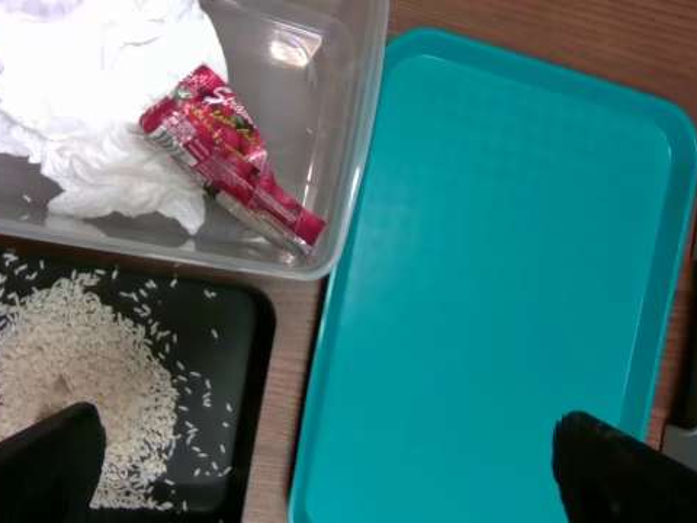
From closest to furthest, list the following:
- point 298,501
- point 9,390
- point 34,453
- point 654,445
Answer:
point 34,453
point 9,390
point 298,501
point 654,445

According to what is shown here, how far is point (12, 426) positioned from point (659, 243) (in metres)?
0.533

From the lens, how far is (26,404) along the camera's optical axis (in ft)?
1.007

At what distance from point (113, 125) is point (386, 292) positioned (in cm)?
22.3

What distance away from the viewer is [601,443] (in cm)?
8.2

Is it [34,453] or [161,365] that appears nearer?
[34,453]

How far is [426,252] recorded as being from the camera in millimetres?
374

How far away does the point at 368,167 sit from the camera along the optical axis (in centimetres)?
36.0

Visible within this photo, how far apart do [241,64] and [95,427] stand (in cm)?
29.5

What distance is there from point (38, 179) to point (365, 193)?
0.224 meters

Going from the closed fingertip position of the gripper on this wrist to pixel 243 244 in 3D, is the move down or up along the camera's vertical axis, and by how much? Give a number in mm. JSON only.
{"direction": "up", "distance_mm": 46}

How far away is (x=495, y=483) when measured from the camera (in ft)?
1.318

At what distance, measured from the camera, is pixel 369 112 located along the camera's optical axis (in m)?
0.253

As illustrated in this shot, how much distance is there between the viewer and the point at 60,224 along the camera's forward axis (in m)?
0.294

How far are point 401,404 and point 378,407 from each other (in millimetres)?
19

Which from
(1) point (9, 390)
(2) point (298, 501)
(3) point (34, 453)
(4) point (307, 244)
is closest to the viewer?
(3) point (34, 453)

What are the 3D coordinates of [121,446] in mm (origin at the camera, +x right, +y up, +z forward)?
(-160, -131, 324)

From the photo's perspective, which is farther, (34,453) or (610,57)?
(610,57)

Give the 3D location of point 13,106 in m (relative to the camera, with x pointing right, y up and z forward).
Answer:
(-0.202, 0.094, 0.275)

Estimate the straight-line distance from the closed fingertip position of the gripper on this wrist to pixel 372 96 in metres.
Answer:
0.200

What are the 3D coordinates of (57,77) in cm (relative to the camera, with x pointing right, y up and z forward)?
(-17.7, 11.2, 27.8)

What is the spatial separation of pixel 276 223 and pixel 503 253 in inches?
8.07

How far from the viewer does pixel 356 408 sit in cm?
36.6

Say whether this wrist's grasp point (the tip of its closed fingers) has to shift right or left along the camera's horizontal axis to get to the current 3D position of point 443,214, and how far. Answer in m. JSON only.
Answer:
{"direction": "right", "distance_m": 0.079}

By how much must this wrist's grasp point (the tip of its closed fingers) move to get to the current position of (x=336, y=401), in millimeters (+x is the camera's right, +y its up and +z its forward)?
(-5, -74, 267)

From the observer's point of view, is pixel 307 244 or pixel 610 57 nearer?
pixel 307 244

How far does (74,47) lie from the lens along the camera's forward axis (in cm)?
27.9
